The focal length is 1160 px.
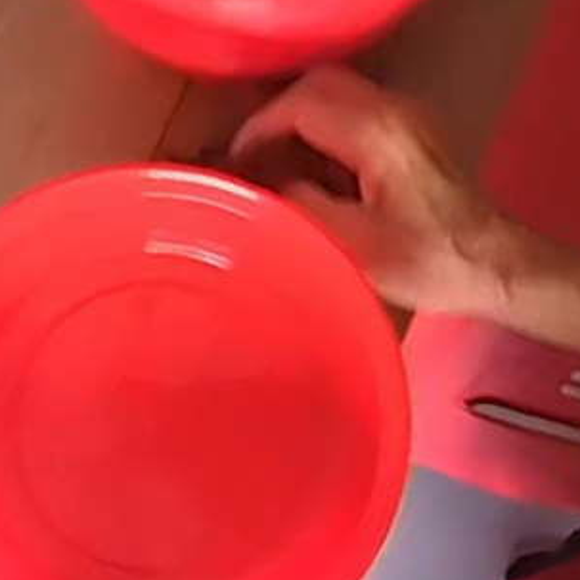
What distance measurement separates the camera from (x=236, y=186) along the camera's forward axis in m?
0.40

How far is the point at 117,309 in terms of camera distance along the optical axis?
0.44 meters

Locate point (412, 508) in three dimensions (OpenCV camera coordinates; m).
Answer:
(0.144, 0.257, 1.346)

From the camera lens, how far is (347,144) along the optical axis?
443 mm

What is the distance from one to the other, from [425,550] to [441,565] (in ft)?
0.08

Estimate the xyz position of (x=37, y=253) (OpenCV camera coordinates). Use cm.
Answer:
(-9.2, -1.3, 42.7)

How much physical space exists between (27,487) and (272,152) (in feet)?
0.51

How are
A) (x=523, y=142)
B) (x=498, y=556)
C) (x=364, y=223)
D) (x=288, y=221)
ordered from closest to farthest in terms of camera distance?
1. (x=288, y=221)
2. (x=364, y=223)
3. (x=523, y=142)
4. (x=498, y=556)

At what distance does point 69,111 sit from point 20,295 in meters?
0.14

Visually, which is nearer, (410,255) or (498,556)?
(410,255)

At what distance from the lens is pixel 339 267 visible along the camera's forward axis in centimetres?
40.1

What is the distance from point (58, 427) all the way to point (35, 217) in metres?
0.08

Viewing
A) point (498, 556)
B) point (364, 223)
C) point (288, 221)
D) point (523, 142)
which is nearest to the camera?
point (288, 221)

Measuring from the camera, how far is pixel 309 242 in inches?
15.75

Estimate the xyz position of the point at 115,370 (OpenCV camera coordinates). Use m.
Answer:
(-0.066, 0.031, 0.438)

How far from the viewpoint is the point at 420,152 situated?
428mm

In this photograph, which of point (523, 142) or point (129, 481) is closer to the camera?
point (129, 481)

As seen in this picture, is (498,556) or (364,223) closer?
(364,223)

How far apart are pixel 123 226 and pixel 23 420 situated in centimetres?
8.1

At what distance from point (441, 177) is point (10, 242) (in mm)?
159

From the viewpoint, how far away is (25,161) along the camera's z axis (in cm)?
52.7

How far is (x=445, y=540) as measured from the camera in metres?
1.34

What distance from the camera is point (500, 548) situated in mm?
1335
